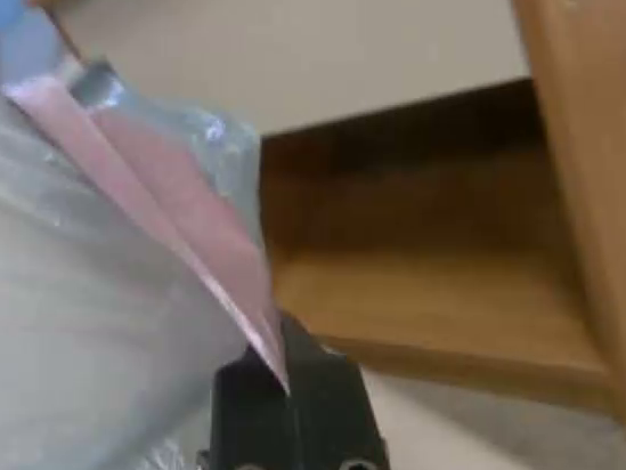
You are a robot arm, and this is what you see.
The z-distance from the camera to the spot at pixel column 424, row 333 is 55.3 cm.
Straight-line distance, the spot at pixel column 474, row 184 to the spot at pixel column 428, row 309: 12.5 cm.
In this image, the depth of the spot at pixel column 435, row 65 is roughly 37.4 cm.
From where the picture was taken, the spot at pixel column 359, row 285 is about 62.8 cm away.
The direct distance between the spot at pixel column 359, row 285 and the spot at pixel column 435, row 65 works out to 28.3 cm.
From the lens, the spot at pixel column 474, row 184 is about 62.2 cm away.
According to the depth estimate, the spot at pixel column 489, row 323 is 52.2 cm from the camera.
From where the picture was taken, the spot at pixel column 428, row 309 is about 56.5 cm away.
